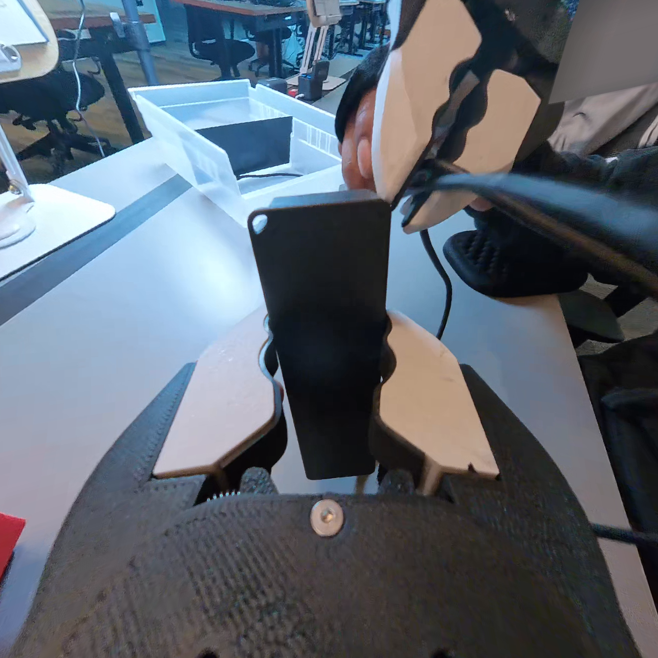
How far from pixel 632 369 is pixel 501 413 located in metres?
0.31

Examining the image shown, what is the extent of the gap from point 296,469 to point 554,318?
34.3cm

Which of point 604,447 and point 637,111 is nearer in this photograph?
point 604,447

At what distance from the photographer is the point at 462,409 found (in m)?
0.08

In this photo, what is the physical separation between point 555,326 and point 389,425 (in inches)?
14.11

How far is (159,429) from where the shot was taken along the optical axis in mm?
69

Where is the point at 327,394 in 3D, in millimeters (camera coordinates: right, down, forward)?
(-1, 30, 127)

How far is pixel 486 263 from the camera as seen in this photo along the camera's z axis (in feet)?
1.18

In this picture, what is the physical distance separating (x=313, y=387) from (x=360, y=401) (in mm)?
24

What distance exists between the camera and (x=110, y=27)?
1.42 m

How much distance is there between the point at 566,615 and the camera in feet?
0.13

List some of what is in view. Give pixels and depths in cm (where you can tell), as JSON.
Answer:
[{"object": "white table", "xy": [124, 338], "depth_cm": 26.7}, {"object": "black divider", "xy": [249, 142], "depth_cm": 45.9}, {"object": "clear bin", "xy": [228, 135]}, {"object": "black cable", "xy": [534, 199]}]

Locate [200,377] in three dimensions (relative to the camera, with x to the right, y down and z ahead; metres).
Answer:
(-0.040, 0.015, 0.085)

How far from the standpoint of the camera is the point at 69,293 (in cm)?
29.6

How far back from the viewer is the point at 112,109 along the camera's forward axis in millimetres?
2646

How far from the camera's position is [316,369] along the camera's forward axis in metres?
0.12

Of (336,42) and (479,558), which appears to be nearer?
(479,558)

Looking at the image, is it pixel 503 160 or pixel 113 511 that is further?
pixel 503 160
